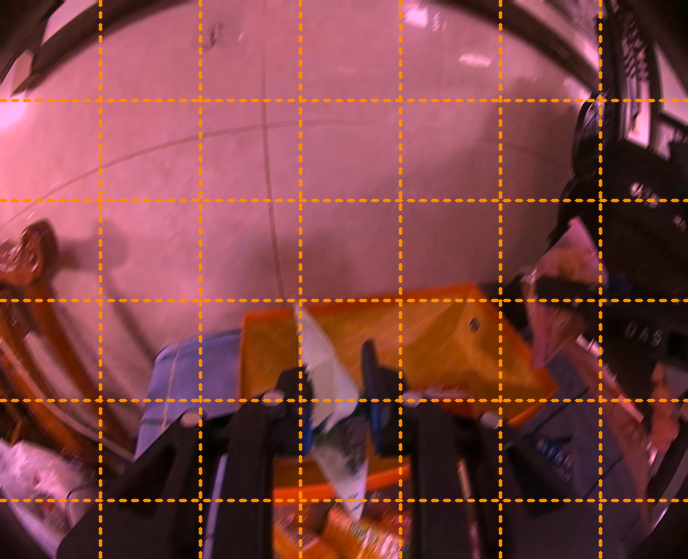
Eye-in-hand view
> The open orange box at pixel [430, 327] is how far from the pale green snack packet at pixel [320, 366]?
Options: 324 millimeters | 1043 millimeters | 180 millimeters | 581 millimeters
324 millimeters
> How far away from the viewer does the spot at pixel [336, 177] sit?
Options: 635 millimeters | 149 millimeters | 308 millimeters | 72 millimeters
308 millimeters
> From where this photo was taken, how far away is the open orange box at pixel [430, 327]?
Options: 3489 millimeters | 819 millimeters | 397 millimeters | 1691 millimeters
397 millimeters
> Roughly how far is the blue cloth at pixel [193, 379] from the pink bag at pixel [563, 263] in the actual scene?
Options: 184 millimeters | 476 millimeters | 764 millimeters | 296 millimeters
476 millimeters
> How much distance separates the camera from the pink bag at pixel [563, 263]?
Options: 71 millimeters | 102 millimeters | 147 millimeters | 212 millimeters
147 millimeters
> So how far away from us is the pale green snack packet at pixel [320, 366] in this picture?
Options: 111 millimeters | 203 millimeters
111 millimeters
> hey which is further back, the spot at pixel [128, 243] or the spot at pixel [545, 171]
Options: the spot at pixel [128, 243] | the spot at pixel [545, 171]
the spot at pixel [545, 171]
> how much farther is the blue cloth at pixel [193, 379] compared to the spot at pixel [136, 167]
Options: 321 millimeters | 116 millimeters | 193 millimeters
116 millimeters
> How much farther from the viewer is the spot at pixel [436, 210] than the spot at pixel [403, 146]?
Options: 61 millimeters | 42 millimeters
61 millimeters
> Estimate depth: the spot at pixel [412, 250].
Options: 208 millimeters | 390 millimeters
390 millimeters
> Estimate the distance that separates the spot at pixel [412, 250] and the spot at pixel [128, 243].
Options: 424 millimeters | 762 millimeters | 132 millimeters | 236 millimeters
424 millimeters
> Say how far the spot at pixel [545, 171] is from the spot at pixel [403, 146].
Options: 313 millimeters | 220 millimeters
313 millimeters
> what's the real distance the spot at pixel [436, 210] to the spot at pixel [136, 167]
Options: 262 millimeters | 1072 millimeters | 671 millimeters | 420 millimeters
420 millimeters
